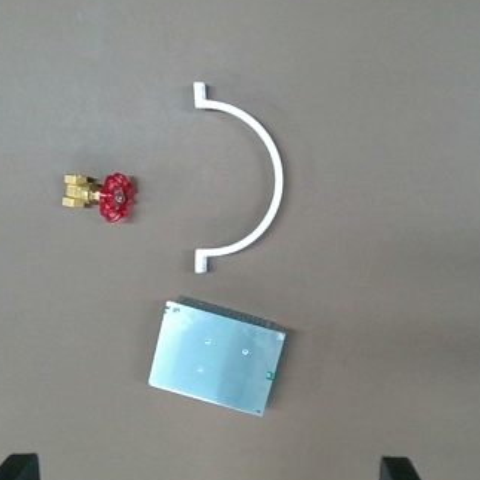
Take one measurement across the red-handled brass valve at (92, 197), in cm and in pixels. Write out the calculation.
Physical span ≈ 7.5 cm
Endpoints: (64, 197), (133, 197)
Span in the image = 133 − 64 = 69 px
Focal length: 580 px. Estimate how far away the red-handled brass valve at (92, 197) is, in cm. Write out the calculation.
Distance = focal length × physical span / span in the image = 580 × 7.5 / 69 = 63.0 cm
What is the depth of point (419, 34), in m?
0.58
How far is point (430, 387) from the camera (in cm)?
64.3
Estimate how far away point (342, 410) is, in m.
0.66
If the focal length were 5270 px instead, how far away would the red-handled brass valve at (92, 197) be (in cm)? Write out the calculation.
Distance = focal length × physical span / span in the image = 5270 × 7.5 / 69 = 572.8 cm
